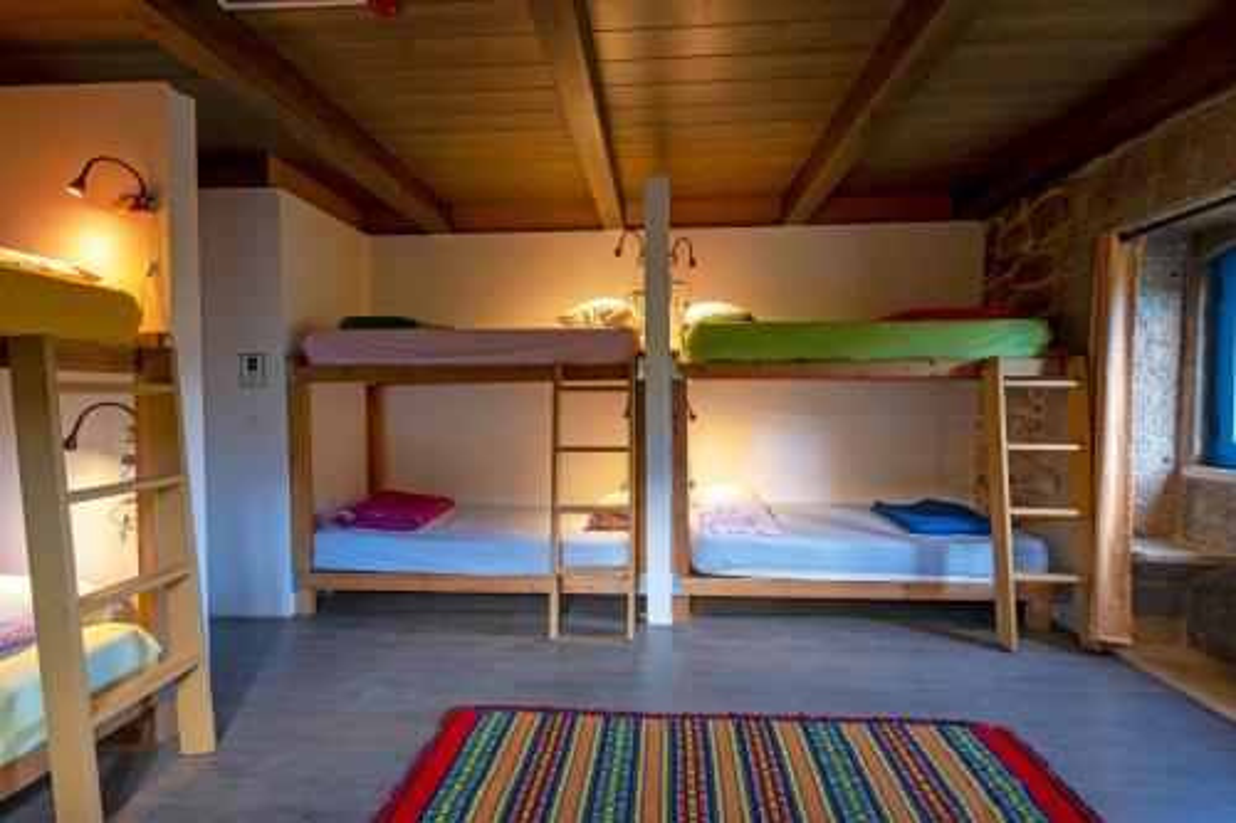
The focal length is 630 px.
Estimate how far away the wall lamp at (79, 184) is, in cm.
234.1
